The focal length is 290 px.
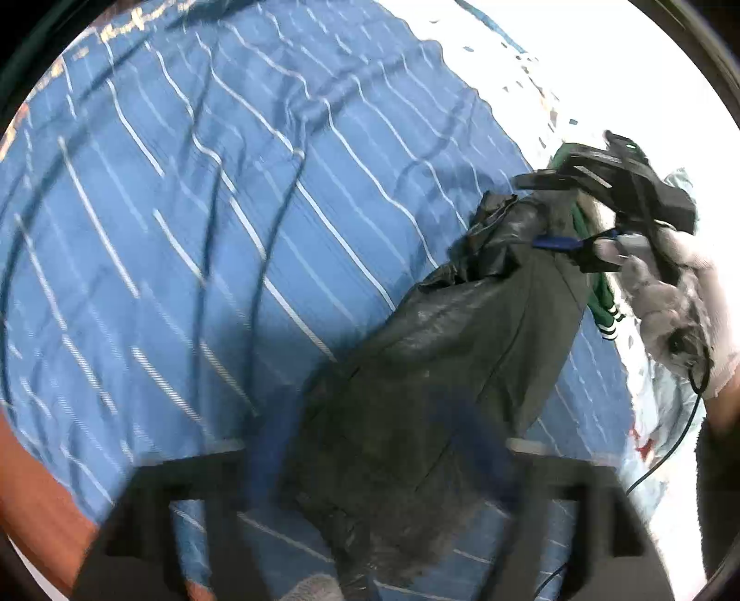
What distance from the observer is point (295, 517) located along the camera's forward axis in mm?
160

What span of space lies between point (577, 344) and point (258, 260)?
1.578 feet

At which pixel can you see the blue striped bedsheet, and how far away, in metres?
(185,231), 0.170 metres

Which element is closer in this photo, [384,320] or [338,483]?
[338,483]

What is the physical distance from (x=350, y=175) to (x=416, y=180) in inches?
3.05

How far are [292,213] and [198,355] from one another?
13.1cm

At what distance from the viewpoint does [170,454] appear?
136 millimetres

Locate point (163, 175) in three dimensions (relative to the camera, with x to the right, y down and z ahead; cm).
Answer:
(-16.4, -10.7, 16.1)

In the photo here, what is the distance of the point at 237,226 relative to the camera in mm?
189

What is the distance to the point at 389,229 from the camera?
0.247 metres

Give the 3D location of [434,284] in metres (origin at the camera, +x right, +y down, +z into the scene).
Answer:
(0.056, -0.022, 0.239)

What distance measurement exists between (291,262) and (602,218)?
460mm

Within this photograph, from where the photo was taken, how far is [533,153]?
47.7 centimetres

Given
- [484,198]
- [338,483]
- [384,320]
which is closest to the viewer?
[338,483]

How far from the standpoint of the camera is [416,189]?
275mm

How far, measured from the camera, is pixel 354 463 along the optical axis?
0.170 metres

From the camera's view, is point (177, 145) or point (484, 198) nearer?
point (177, 145)

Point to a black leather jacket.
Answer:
[444,370]

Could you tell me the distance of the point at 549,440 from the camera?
1.037 ft
